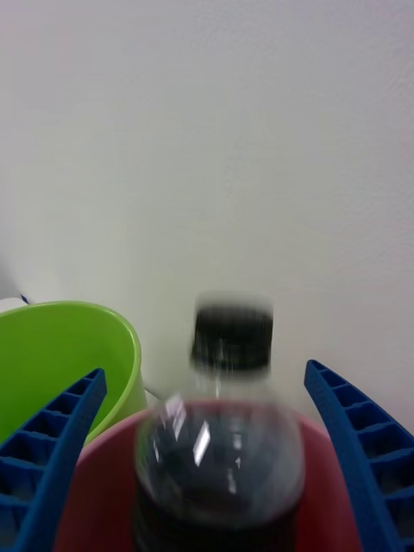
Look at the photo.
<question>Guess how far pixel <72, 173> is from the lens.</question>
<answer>roughly 413 mm</answer>
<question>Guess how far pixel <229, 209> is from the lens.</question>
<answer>roughly 278 mm</answer>
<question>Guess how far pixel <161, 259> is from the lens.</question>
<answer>roughly 365 mm</answer>
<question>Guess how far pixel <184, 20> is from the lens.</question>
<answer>roughly 232 mm</answer>
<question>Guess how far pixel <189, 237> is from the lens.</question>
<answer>roughly 323 mm</answer>
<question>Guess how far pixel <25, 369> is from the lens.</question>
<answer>roughly 300 mm</answer>
